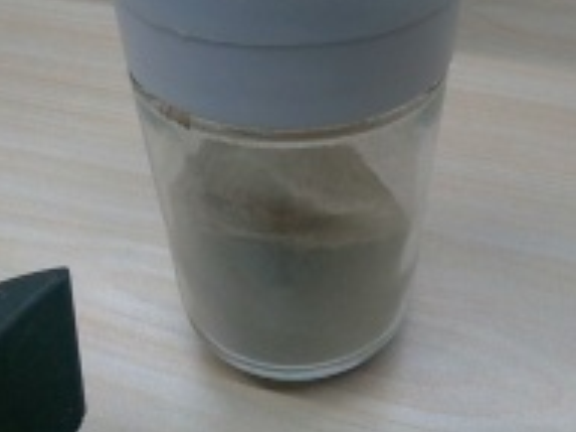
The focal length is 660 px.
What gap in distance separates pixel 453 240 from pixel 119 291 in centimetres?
9.5

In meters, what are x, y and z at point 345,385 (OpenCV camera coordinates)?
(0.014, 0.039, 0.151)

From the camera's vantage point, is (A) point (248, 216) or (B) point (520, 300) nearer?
(A) point (248, 216)

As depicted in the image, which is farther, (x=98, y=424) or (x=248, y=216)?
(x=98, y=424)

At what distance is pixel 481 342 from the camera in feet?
0.522

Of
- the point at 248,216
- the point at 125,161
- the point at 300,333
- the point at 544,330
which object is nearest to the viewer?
the point at 248,216

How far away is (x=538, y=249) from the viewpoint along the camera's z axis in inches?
7.24

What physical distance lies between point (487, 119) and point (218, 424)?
0.151m

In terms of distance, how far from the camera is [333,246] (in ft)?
0.360

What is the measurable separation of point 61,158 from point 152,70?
0.146 metres

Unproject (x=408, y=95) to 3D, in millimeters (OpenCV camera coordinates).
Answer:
(17, -17, 91)

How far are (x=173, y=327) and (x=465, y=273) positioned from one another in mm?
80

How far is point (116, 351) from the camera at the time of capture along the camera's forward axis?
16.2 cm

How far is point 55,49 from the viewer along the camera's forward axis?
11.12 inches

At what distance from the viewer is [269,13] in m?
0.077

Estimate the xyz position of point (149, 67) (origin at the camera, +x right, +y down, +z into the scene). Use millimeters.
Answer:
(-19, -20, 91)

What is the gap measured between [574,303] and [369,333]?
6.8 cm

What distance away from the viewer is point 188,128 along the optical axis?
0.094 metres

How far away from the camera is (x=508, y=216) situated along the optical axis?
0.196 meters

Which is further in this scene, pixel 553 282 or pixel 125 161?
pixel 125 161

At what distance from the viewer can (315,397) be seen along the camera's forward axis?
5.87 inches

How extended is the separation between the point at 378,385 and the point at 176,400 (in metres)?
0.047

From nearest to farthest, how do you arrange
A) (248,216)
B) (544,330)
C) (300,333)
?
(248,216) → (300,333) → (544,330)
